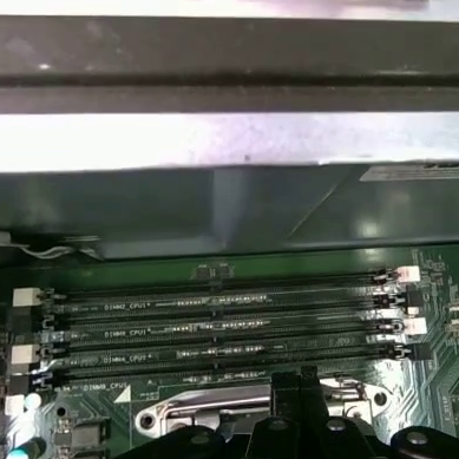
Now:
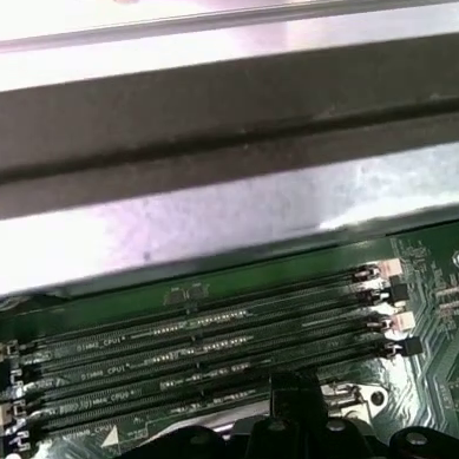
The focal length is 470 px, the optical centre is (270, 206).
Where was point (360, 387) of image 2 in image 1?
[365, 385]
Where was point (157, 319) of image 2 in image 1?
[183, 290]
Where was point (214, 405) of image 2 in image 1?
[224, 380]
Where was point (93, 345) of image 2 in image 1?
[120, 306]
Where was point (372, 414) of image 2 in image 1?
[373, 413]
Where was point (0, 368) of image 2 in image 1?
[34, 312]
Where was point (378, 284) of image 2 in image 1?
[395, 289]
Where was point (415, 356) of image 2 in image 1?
[422, 363]
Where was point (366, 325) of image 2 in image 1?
[378, 326]
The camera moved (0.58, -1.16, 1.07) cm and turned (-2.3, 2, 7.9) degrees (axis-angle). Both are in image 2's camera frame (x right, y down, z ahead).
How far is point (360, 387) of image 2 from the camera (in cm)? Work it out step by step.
In image 1: (365, 385)
Lens distortion: small
With the camera's turn undone = (365, 385) rotated by (2.3, -2, -7.9) degrees = (369, 349)
Parallax in y = 349 − 387 = -38 px
Pixels from centre = 349 − 206 = 143 px
Depth = (focal length × move down − pixels from centre × move ahead) / parallax = (470 × (-1.16) − 143 × 1.07) / (-38) = (-545.2 − 153.01) / (-38) = -698.21 / (-38) = 18.4 cm
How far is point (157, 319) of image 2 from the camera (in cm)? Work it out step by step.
In image 1: (183, 290)
Lens distortion: small
With the camera's turn undone = (183, 290) rotated by (2.3, -2, -7.9) degrees = (178, 283)
Parallax in y = 283 − 319 = -36 px
Pixels from centre = 283 − 206 = 77 px
Depth = (focal length × move down − pixels from centre × move ahead) / parallax = (470 × (-1.16) − 77 × 1.07) / (-36) = (-545.2 − 82.39) / (-36) = -627.59 / (-36) = 17.4 cm
